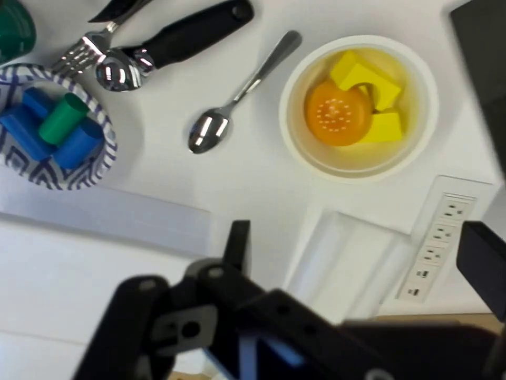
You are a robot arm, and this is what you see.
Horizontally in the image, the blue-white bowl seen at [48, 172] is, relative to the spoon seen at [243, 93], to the left.
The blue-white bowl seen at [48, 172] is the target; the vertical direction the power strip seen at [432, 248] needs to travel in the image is up.
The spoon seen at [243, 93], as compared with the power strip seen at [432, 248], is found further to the left in the image.
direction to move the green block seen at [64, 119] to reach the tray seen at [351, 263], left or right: right
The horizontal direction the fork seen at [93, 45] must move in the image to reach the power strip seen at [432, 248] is right.
